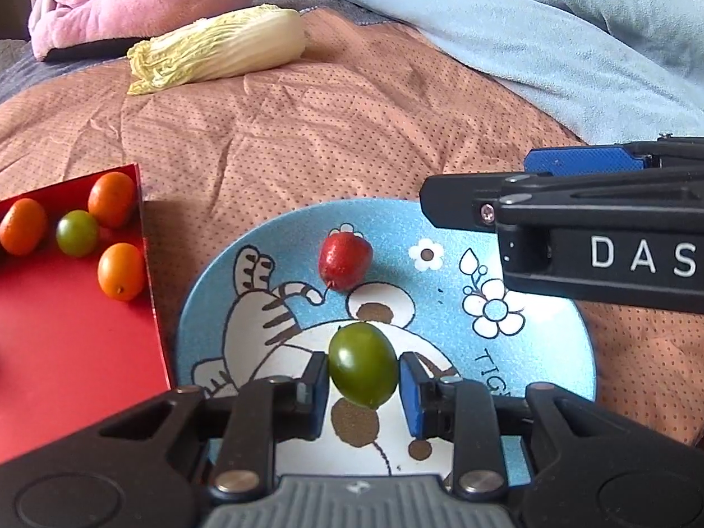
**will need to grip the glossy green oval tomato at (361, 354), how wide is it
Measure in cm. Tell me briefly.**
2.4 cm

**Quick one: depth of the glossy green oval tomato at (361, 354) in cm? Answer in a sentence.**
It's roughly 13.6 cm from the lens.

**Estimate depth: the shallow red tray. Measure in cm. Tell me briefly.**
Approximately 18.0 cm.

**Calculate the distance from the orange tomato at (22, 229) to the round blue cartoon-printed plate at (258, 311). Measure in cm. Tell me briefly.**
About 17.7 cm apart.

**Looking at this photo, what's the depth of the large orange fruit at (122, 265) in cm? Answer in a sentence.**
It's about 20.0 cm away.

